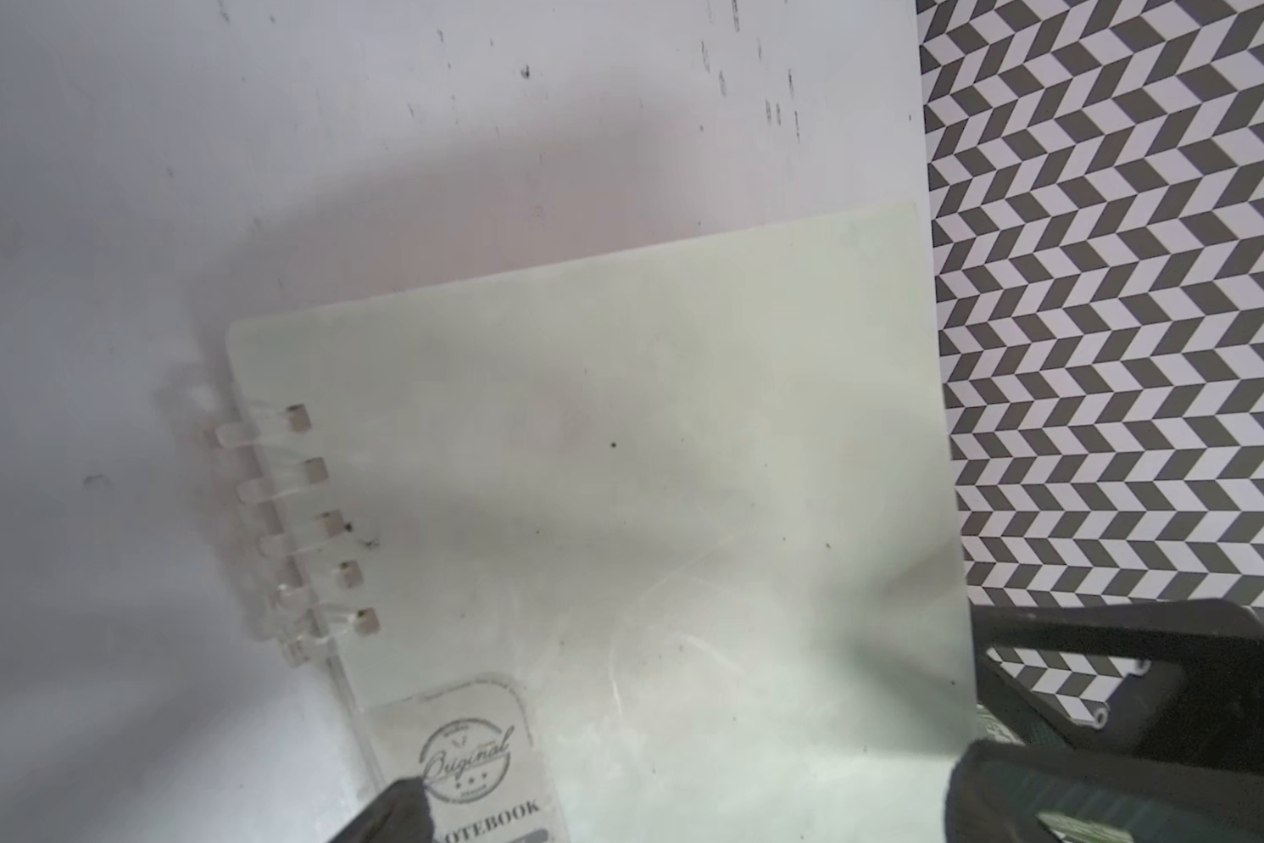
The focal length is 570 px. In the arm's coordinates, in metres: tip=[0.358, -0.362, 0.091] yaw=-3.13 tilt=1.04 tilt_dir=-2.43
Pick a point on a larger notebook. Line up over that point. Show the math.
Larger notebook: at (606, 487)
Spot straight below the gripper: (435, 706)
Offset right in the picture: about 0.029 m
Offset up in the picture: about 0.049 m
Picture right, in the arm's axes = (cos(yaw), sin(yaw)) = (cos(-3.13), sin(-3.13)) = (-1.000, -0.012)
Picture up, in the arm's axes = (-sin(yaw), cos(yaw)) = (0.012, -1.000)
Move = offset right * picture right + offset up * picture up = 0.029 * (-1.000, -0.012) + 0.049 * (0.012, -1.000) = (-0.028, -0.049) m
Goal = tip + move = (0.358, -0.362) + (-0.028, -0.049) = (0.330, -0.411) m
Length of the move = sqrt((-0.028)^2 + (-0.049)^2) = 0.056 m
Already lined up (within 0.02 m)? 0.056 >= 0.02, so no
